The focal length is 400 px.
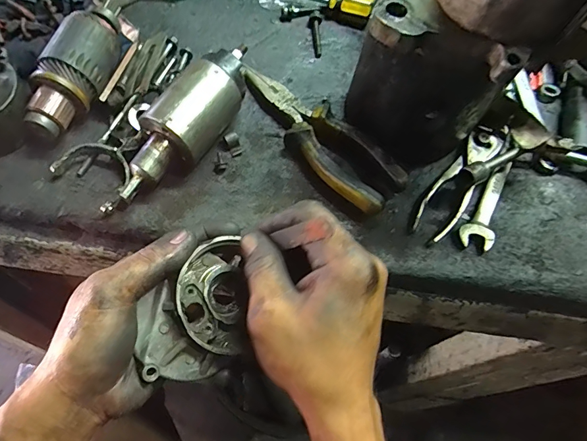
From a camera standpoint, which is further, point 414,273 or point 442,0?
point 414,273

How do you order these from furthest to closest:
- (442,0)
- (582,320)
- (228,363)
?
1. (228,363)
2. (582,320)
3. (442,0)

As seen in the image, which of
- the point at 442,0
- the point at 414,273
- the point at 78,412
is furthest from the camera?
the point at 414,273

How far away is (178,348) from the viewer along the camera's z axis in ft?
0.82

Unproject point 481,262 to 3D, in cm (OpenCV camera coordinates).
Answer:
(14.4, 3.3, 31.9)

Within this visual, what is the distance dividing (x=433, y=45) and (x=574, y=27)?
0.237 ft

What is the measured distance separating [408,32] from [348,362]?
0.19 metres

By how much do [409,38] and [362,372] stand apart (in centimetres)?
19.7

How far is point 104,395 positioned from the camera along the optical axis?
222mm

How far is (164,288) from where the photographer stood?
0.840ft

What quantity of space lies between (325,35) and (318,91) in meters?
0.07

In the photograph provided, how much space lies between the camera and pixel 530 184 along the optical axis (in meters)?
0.36

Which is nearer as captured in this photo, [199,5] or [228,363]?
[199,5]

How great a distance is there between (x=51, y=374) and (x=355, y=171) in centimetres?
27.8

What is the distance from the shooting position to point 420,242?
0.32 metres

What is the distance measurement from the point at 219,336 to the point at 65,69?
0.25m

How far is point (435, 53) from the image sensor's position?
0.27m

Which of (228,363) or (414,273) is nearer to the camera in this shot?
(414,273)

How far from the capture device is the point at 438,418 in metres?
1.08

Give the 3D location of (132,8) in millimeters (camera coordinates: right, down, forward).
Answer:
(-168, -220, 412)

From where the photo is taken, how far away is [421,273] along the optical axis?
12.26 inches

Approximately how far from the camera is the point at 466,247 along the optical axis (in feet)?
1.06

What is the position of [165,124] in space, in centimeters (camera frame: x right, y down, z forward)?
(-9.6, -7.2, 29.4)
